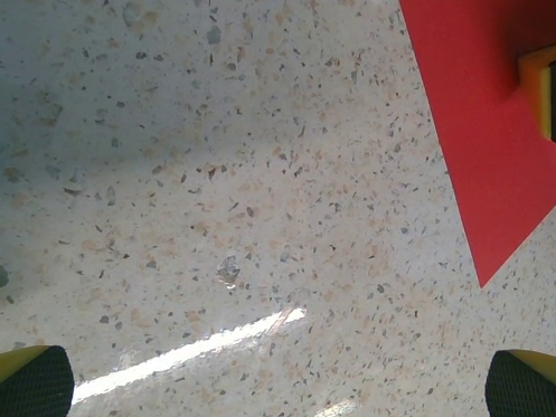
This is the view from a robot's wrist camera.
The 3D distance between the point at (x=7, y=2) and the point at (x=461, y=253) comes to 19.9 centimeters.
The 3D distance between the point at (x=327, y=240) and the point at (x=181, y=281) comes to 5.7 centimeters.
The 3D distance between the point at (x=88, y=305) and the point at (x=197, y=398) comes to 5.1 centimeters.
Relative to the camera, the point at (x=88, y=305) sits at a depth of 11.9 centimeters.
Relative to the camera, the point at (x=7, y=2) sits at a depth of 9.7 centimeters.
